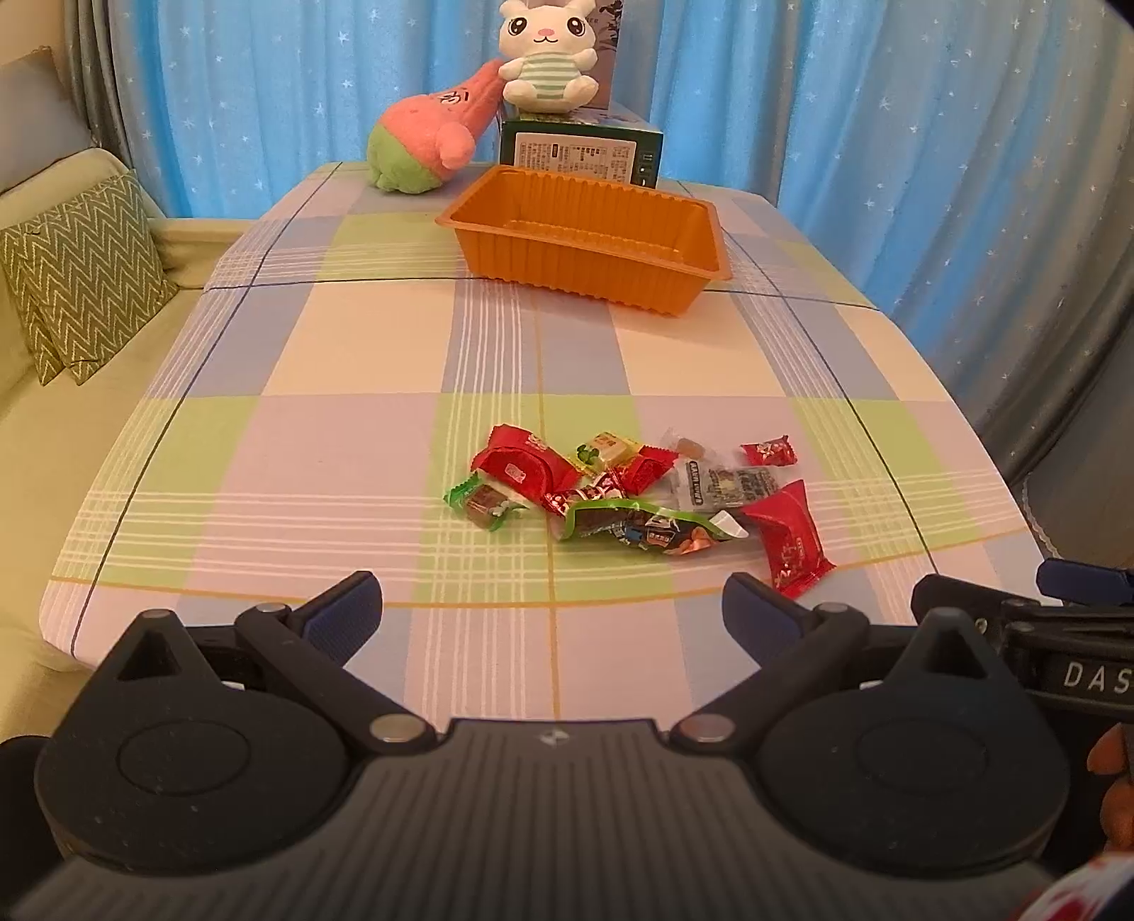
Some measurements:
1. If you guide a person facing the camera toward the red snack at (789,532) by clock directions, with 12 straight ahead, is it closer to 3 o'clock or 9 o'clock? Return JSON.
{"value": "9 o'clock"}
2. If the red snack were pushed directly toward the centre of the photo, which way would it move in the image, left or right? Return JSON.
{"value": "left"}
